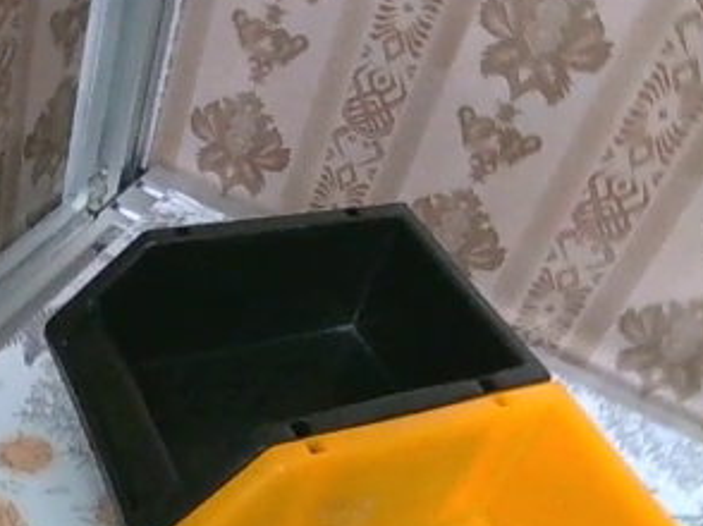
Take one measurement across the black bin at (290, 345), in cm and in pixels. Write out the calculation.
True span ~ 18.5 cm
Opposite edges: (82, 419), (450, 260)
Span in pixels = sqrt((450 - 82)**2 + (419 - 260)**2) = 401 px
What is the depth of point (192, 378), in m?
0.45
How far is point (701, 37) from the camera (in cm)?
44.2
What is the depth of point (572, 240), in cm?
52.0
